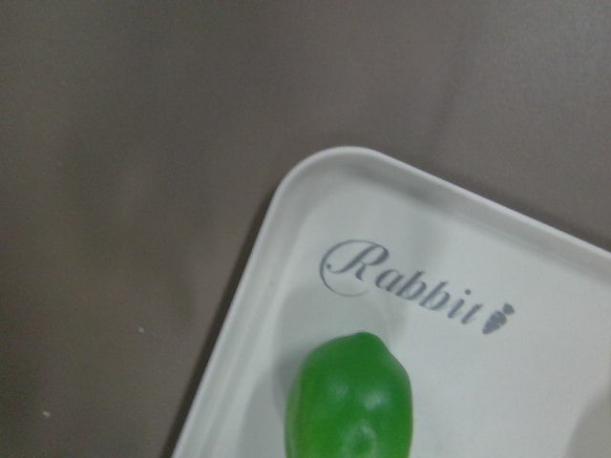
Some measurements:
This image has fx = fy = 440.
What's the camera's distance to the surface at (x=233, y=377)? Answer: 20.5 cm.
please estimate depth for the surface at (x=598, y=106) Answer: 19.5 cm.
From where this photo was taken, how far away is the surface at (x=187, y=266)? Answer: 20.4 cm.
